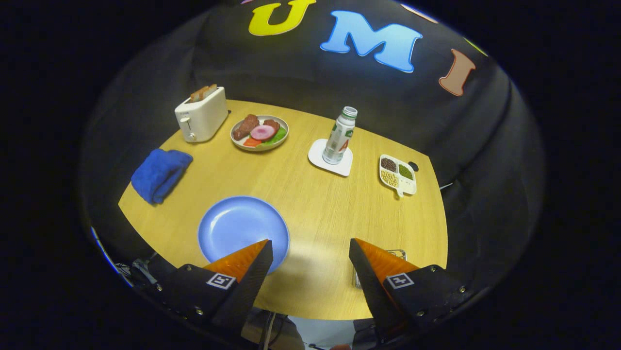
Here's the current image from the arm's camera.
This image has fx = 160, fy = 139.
**For this image, is the white toaster at (201, 116) less than 20 cm away from the camera? True or false?**
False

**For this image, is the white square coaster at (339, 168) less than 60 cm away from the camera? True or false?**
True

**For this image, is the plastic bottle at (339, 136) less than 85 cm away from the camera? True or false?**
True

**For this image, is the small white divided tray at (397, 176) less than 100 cm away from the camera? True or false?**
True

**For this image, is the round wooden table at (311, 213) less than 20 cm away from the camera? True or false?**
False

**For this image, is the blue plate at (238, 228) less than 40 cm away from the camera? True or false?**
True

**farther from camera: pixel (264, 88) than pixel (255, 127)? True or false?**
True

**Estimate the distance from the camera to pixel (284, 189). A rough figure will do.**
Approximately 40 cm

